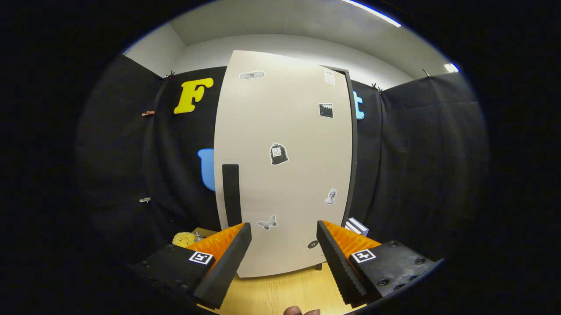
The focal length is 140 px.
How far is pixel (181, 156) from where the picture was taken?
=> Estimated at 73.2 cm.
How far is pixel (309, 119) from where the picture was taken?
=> Estimated at 29.5 cm.
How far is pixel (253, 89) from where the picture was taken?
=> Estimated at 24.5 cm.
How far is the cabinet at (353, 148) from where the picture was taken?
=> Estimated at 34.6 cm.
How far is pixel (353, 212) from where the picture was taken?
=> Estimated at 86.7 cm.
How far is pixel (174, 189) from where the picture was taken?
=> Estimated at 72.0 cm.
